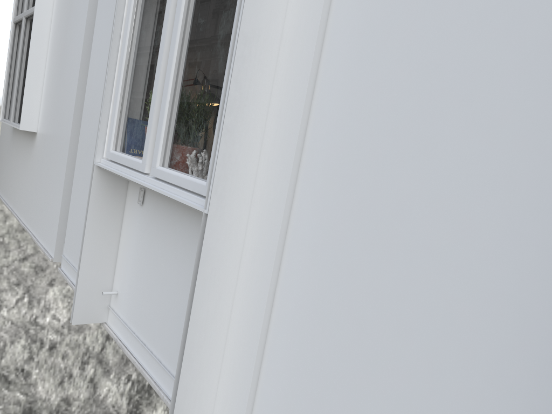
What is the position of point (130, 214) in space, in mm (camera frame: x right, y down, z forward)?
(-697, 45, 2292)

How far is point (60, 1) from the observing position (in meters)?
3.70

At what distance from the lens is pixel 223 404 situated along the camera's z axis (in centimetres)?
152

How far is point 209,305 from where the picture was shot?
1470 millimetres

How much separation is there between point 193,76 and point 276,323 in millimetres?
886

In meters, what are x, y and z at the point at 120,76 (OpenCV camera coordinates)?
(-0.70, -0.58, 2.15)

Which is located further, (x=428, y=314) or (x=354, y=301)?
(x=354, y=301)

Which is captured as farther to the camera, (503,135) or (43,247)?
(43,247)

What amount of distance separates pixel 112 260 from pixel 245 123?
1.31 meters

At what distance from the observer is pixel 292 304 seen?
134 centimetres

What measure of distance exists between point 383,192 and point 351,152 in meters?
0.15

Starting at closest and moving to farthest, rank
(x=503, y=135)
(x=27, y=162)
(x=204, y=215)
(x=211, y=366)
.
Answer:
(x=503, y=135) < (x=204, y=215) < (x=211, y=366) < (x=27, y=162)

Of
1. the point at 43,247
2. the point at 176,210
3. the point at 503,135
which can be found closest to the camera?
the point at 503,135

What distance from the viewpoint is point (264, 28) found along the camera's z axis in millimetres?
1387

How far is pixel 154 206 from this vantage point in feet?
6.87

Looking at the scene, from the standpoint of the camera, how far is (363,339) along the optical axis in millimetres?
1135

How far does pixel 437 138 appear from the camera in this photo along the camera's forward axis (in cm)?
102

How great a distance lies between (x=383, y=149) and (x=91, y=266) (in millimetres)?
1706

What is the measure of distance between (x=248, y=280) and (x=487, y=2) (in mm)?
957

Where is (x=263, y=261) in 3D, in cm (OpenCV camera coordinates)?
(-4, 17, 141)

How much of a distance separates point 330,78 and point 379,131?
24 centimetres

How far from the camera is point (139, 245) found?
85.9 inches

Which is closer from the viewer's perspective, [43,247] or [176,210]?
[176,210]
